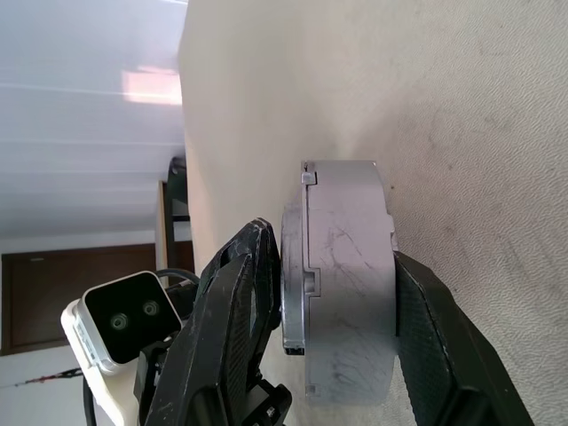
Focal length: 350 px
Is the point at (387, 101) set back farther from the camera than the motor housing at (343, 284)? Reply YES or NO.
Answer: YES
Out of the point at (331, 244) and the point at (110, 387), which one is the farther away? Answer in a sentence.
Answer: My answer is the point at (110, 387).
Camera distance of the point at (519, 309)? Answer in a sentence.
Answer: I'd estimate 0.107 m.
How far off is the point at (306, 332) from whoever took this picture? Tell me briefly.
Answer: Around 0.084 m.
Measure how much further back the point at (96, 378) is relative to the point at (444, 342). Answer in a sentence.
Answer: The point at (96, 378) sits 0.096 m further back.
